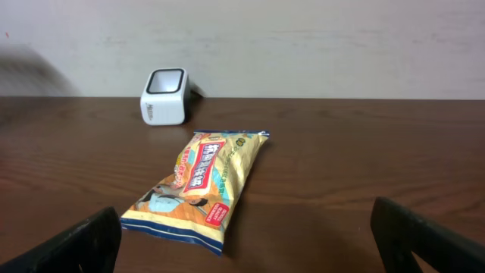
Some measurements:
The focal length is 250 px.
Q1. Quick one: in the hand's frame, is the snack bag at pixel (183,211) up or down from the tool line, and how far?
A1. 0.106 m down

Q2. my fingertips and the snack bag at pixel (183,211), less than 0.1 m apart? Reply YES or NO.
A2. NO

